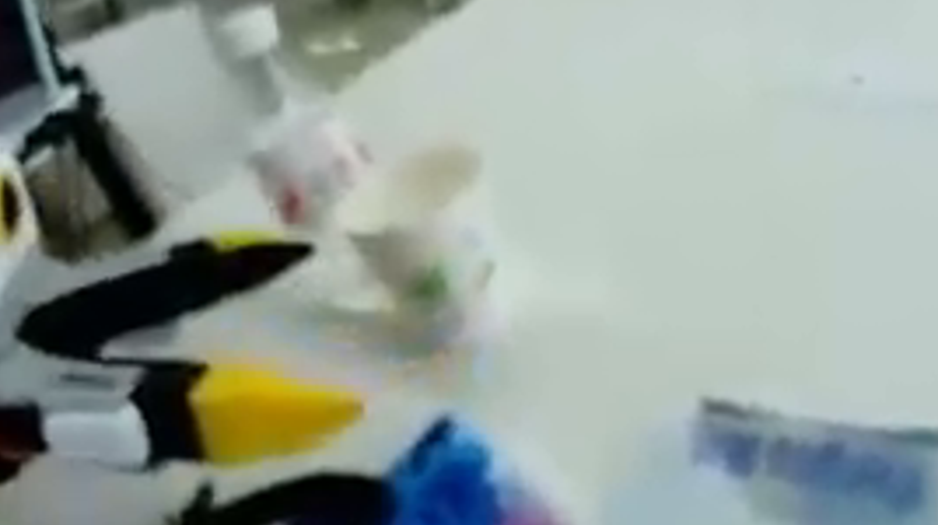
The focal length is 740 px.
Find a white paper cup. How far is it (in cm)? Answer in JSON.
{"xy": [418, 222], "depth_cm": 32.1}
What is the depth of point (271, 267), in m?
0.32
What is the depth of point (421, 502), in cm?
26.1
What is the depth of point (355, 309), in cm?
42.8
